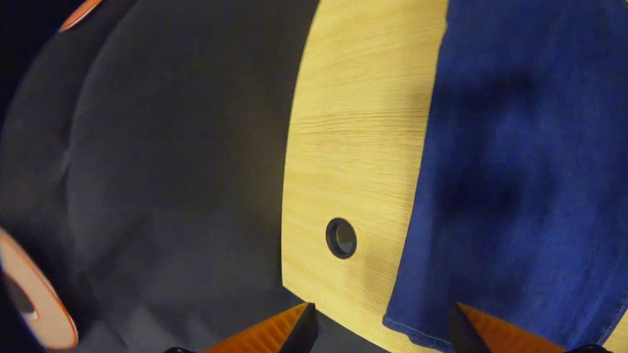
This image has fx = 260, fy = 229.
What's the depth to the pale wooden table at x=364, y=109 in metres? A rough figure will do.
approx. 0.29 meters
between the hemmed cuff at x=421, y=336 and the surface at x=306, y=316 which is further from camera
the hemmed cuff at x=421, y=336
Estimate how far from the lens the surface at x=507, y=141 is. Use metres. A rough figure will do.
approx. 0.16 meters
